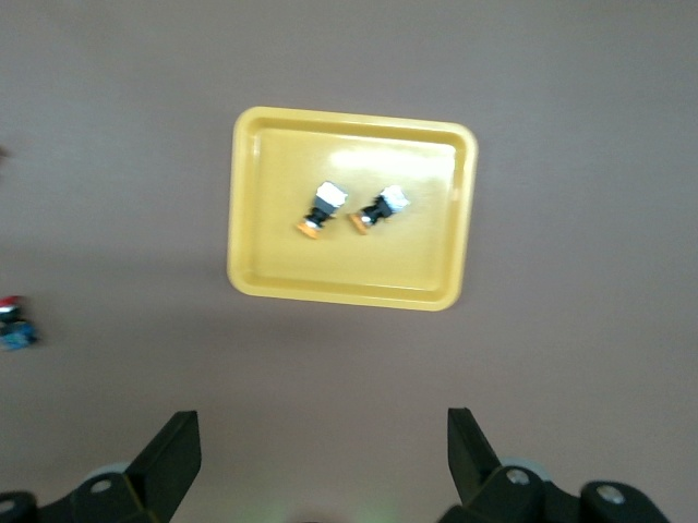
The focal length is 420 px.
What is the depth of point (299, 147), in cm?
60.8
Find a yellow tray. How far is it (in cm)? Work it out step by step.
Position in the image: (406, 266)
Opposite edges: (231, 198), (468, 219)
Span in the image = √((468 - 231)² + (219 - 198)²) = 238 px
Real span ≈ 33.4 cm
Distance = focal length · real span / span in the image = 420 · 33.4 / 238 = 58.9 cm
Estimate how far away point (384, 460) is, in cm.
67.0
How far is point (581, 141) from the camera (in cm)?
59.6
